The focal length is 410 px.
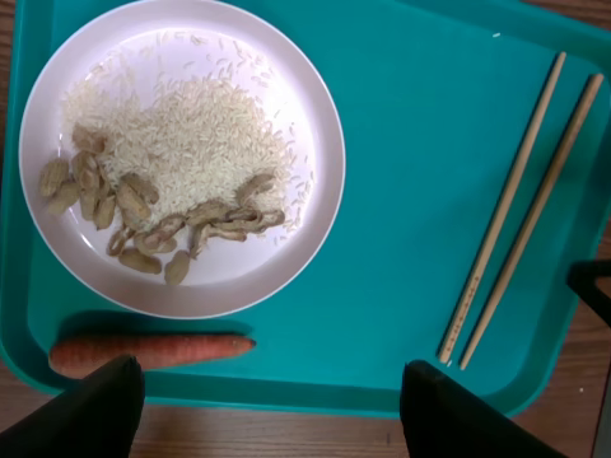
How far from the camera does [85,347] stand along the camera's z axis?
246 millimetres

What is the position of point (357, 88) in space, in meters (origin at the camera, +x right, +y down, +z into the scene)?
(0.033, -0.091, 0.271)

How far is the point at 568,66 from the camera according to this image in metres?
0.306

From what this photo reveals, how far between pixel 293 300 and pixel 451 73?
0.619 feet

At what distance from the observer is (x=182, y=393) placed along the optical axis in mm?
276

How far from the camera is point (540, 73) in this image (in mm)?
302

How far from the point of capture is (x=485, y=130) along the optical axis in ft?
0.987

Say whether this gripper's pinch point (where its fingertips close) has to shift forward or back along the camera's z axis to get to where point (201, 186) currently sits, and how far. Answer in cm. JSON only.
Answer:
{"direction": "forward", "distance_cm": 14.7}

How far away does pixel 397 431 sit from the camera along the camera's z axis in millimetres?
349

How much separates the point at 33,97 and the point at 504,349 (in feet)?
1.245

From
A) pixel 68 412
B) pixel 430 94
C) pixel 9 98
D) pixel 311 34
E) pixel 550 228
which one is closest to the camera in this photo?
pixel 68 412

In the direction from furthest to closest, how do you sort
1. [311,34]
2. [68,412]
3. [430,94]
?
[430,94], [311,34], [68,412]

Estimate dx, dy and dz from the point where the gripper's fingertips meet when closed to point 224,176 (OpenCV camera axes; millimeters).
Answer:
(-40, -66, 151)

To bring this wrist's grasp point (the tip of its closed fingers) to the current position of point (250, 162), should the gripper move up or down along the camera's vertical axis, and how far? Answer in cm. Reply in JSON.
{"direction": "up", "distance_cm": 7.5}

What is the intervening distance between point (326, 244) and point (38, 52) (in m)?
0.207

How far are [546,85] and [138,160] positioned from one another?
11.13 inches

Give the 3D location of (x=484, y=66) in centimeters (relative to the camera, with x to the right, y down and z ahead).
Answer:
(12.1, -11.0, 29.0)

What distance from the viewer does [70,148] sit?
8.95 inches

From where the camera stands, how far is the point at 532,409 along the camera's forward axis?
1.245 ft

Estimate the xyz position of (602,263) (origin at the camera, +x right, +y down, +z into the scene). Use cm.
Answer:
(17.1, 2.0, 25.1)

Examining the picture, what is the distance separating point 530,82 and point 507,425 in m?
0.298

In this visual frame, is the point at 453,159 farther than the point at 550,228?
No

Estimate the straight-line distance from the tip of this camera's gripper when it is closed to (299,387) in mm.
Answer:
231

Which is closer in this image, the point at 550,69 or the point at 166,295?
the point at 166,295

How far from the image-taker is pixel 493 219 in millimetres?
318

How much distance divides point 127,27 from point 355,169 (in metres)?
0.162

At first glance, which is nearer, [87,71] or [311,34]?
[87,71]
